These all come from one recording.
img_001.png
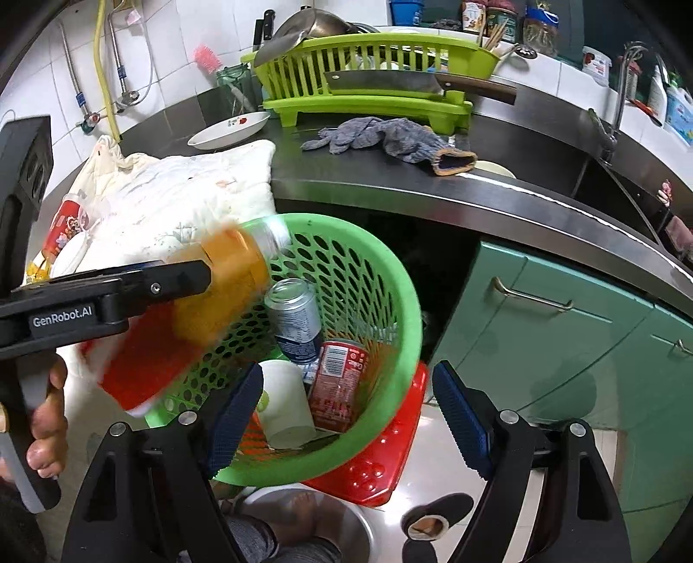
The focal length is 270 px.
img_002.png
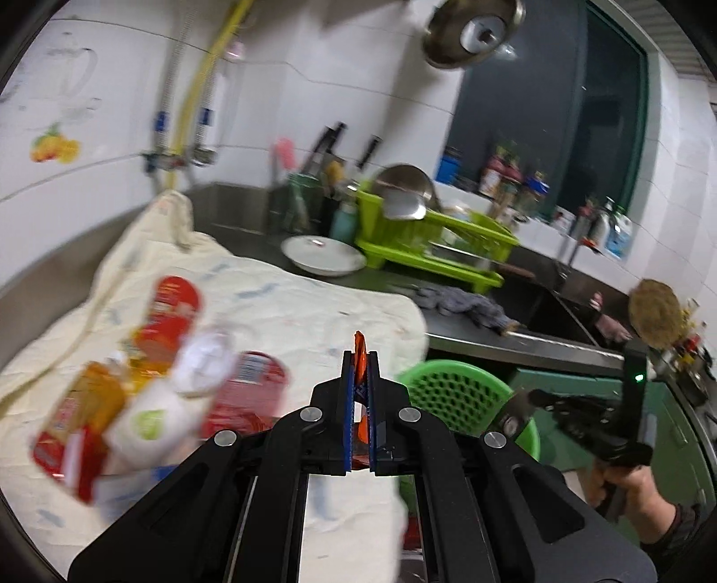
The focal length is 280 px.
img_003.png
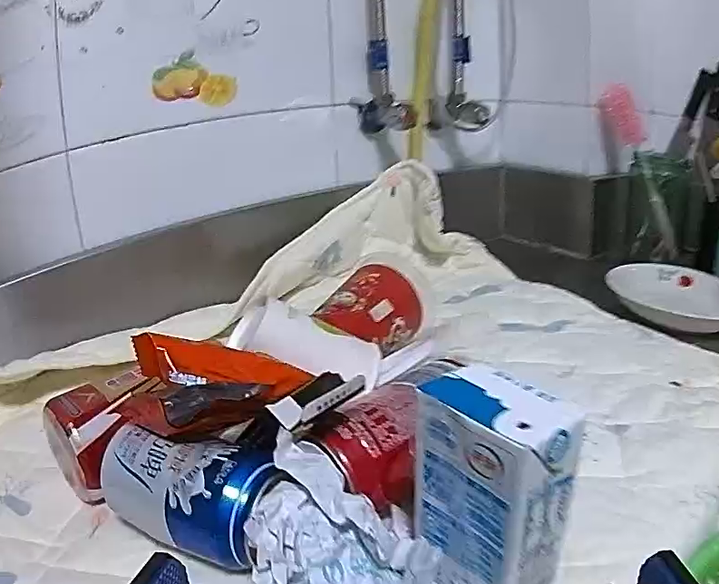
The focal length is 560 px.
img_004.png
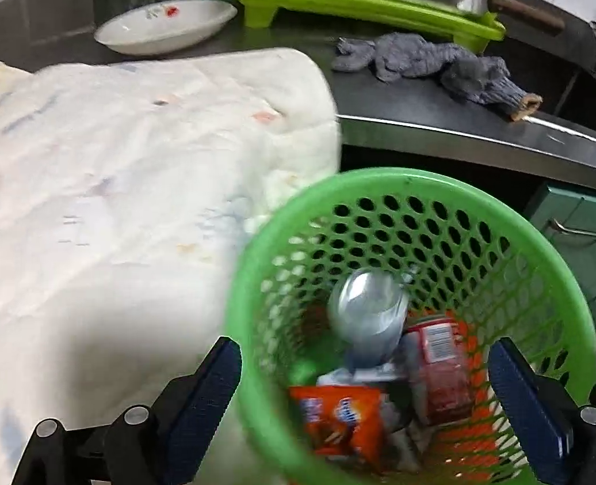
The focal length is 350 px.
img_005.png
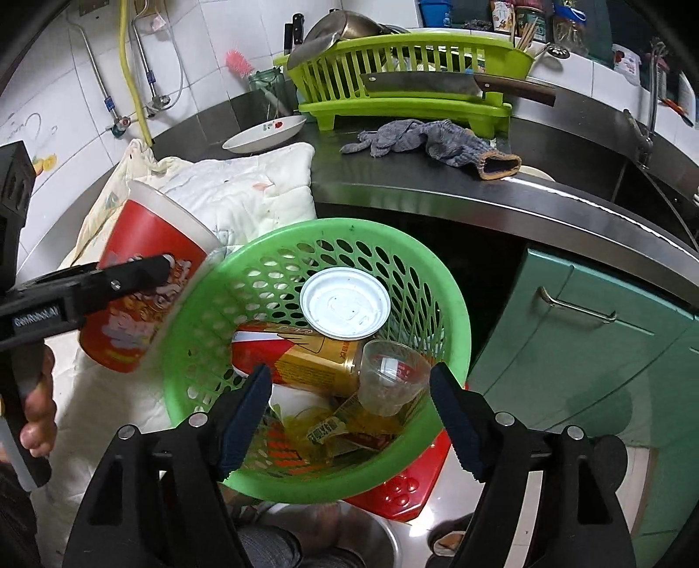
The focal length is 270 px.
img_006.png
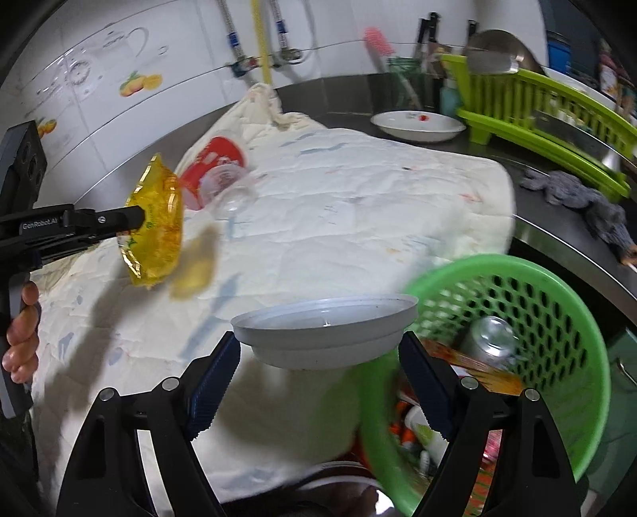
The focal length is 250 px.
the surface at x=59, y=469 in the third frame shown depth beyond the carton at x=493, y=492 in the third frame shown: 16.0 cm.
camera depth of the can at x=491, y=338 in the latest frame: 22.3 cm.
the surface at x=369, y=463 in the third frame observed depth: 27.4 cm.
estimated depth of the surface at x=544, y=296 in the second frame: 92.9 cm.
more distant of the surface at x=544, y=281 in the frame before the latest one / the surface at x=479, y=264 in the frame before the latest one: The surface at x=479, y=264 in the frame before the latest one.
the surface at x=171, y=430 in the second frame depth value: 16.6 cm.
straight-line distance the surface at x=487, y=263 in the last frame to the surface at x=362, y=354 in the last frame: 21.3 cm.
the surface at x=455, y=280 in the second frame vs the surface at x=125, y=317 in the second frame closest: The surface at x=125, y=317 in the second frame.
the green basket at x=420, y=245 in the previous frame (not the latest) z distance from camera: 23.9 cm.
